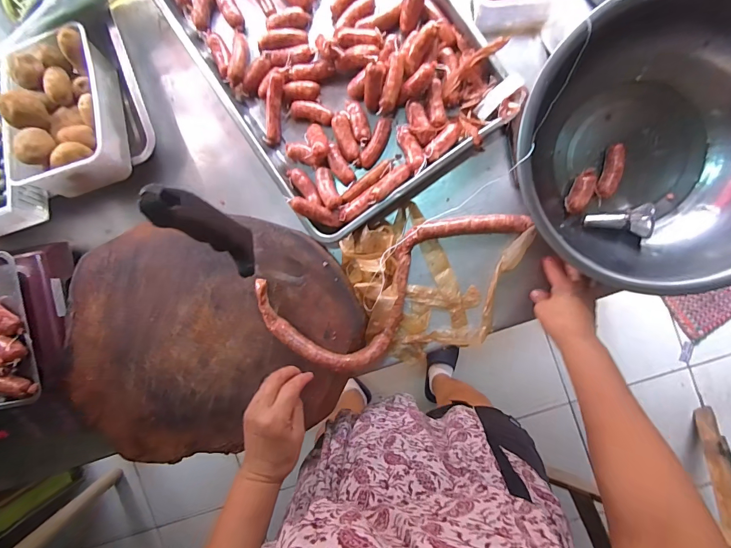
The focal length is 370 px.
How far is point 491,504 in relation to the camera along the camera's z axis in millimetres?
323

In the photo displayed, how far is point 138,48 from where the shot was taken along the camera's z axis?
0.666 m

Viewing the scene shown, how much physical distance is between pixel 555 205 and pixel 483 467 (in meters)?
0.408

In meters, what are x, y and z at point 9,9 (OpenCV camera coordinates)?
(-0.587, -0.437, 0.617)

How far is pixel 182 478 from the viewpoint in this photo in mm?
1450

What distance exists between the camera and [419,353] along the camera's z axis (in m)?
0.617

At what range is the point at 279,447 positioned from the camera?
421mm

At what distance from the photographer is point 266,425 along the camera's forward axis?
1.349 feet

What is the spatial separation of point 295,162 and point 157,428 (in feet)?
1.586

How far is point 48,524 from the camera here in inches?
43.93

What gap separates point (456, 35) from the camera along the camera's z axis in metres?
0.574

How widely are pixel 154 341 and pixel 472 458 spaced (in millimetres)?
495

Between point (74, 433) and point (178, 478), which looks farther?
point (178, 478)

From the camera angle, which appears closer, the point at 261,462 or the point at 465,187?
the point at 261,462

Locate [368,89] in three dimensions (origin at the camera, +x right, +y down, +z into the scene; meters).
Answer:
(0.005, -0.283, 0.567)

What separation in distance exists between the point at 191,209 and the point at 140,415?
44.7cm

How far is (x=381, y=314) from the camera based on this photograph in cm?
56.6

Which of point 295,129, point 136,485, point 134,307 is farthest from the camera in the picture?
point 136,485

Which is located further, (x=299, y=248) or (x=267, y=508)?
(x=299, y=248)

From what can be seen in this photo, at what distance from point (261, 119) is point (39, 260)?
0.437m

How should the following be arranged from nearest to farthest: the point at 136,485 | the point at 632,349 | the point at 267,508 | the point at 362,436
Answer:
the point at 267,508 < the point at 362,436 < the point at 632,349 < the point at 136,485

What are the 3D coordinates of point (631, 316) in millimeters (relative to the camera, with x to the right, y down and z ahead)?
(887, 142, 1217)

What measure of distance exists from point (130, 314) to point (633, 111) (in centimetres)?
82.9
